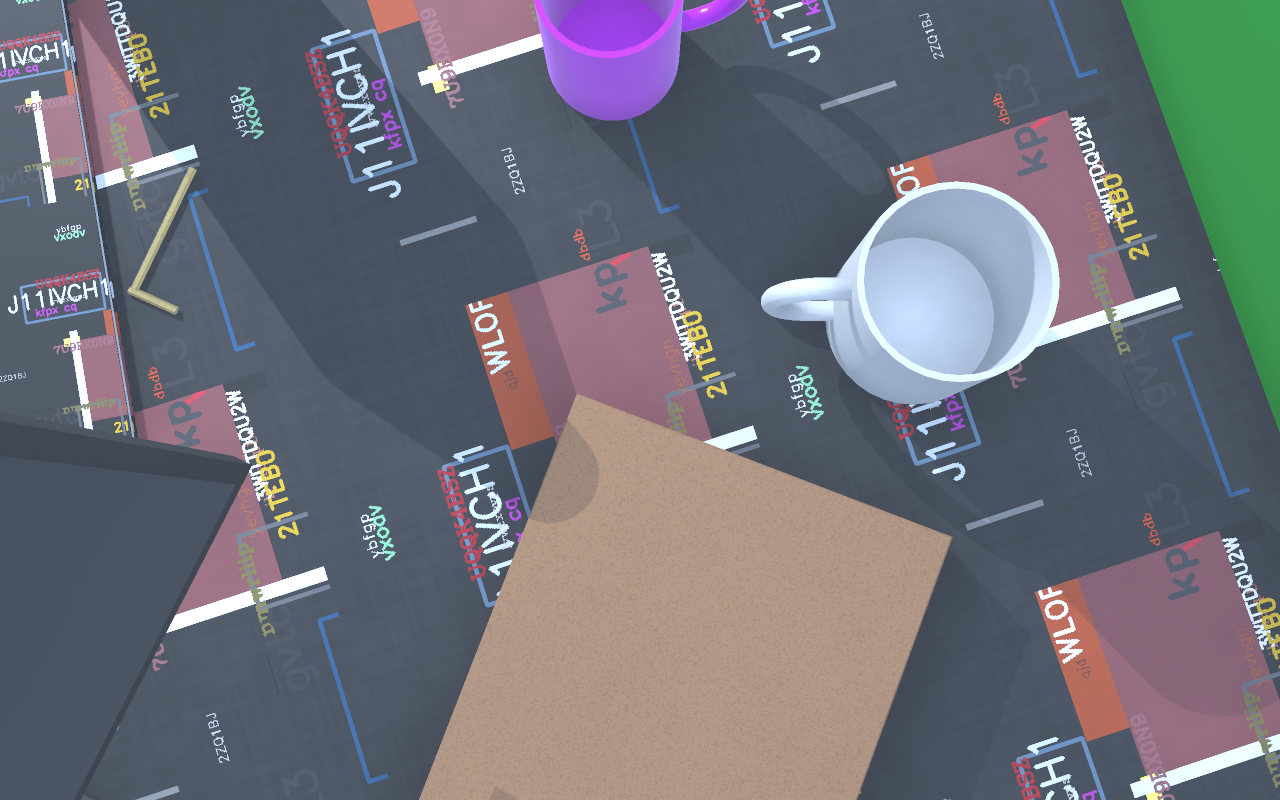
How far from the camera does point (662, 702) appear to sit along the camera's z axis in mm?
702

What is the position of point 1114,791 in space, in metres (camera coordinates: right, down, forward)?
(0.230, 0.190, 0.734)

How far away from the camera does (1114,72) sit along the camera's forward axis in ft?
2.512

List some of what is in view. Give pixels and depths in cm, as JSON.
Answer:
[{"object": "hex key", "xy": [155, 247], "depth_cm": 75.5}]

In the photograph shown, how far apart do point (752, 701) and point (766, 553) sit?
0.225 ft

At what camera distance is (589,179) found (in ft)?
2.498

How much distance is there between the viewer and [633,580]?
27.84 inches

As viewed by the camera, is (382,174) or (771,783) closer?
(771,783)

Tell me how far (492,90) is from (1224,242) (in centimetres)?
37.1

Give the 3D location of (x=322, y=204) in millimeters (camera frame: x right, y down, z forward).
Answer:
(-160, -98, 761)

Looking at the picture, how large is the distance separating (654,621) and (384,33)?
0.326 meters

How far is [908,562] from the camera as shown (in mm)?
708

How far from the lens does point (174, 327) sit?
755mm

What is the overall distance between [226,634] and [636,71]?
1.104ft

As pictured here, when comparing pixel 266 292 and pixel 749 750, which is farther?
pixel 266 292

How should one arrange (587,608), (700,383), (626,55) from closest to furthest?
(626,55), (587,608), (700,383)

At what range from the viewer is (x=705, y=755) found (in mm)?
700

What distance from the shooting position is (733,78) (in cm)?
76.6
